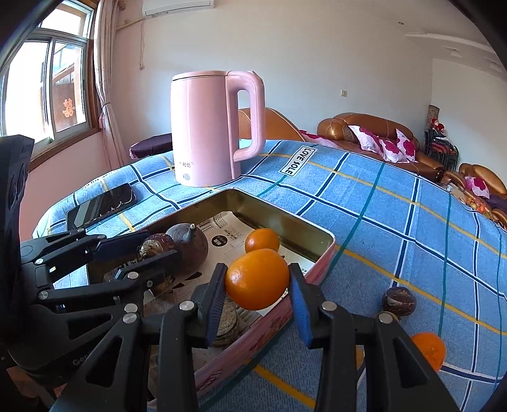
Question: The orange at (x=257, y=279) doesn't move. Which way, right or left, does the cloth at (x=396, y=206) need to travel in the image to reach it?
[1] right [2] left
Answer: 2

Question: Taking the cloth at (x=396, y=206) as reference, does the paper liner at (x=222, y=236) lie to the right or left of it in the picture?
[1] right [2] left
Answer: 2

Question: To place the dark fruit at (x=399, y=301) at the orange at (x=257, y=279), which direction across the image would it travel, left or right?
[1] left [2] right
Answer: 1

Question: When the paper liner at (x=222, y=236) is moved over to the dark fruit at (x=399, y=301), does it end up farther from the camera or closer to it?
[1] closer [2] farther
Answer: 1

